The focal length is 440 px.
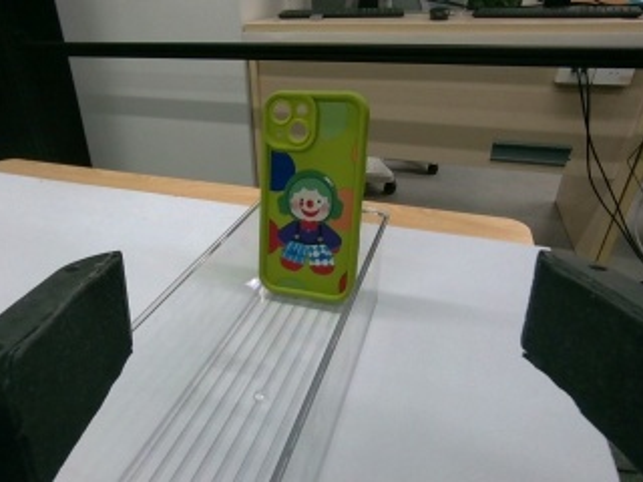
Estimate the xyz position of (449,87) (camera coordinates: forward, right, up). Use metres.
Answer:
(1.351, 0.383, 0.466)

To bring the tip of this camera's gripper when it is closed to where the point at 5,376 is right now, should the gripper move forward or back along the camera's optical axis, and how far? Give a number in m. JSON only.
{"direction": "back", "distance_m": 0.061}

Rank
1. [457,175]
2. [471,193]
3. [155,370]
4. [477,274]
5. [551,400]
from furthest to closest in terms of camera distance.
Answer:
[457,175], [471,193], [477,274], [551,400], [155,370]

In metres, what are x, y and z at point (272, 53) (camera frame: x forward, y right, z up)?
(1.117, -0.128, 0.485)

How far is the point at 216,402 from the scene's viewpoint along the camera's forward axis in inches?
9.94

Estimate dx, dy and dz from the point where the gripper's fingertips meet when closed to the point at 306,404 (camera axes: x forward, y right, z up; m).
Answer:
(0.061, -0.006, -0.059)

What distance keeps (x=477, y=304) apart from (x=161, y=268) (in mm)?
265

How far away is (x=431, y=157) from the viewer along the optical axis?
147.8cm

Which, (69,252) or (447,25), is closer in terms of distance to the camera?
(69,252)

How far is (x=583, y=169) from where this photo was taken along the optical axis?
53.80 inches

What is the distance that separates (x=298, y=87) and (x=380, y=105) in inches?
11.25

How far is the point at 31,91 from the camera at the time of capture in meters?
1.409

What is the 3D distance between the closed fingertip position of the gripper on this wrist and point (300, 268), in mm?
220

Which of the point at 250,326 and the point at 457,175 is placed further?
the point at 457,175

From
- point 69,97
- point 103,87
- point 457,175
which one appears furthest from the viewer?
point 457,175

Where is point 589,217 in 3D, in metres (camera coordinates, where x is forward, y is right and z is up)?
(1.536, 0.900, 0.078)

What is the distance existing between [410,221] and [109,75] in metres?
1.588

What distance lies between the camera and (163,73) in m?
1.561

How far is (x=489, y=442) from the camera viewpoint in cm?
23.7

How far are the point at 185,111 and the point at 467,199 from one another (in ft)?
4.179

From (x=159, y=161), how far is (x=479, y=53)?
1281 mm

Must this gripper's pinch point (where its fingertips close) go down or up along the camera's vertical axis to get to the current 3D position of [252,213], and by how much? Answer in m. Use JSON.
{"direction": "up", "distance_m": 0.027}

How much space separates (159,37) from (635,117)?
58.54 inches

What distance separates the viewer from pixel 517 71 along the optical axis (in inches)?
50.39

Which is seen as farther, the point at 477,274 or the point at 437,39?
the point at 437,39

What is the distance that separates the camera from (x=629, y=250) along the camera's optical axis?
5.009ft

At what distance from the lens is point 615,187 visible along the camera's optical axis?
1.363 m
